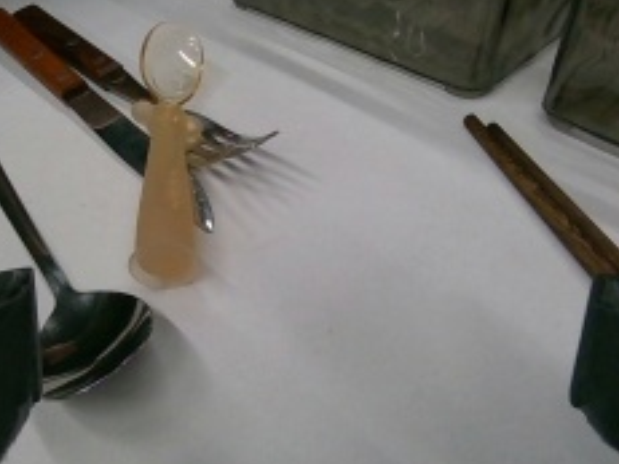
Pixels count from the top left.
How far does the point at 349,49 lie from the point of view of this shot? 26 centimeters
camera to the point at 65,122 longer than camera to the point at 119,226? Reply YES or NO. YES
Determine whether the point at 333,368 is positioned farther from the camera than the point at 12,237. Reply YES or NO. NO
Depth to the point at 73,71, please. 26 centimeters
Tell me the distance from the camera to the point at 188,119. 22 centimeters
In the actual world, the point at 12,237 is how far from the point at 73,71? 10 centimeters
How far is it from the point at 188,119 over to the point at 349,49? 9 centimeters
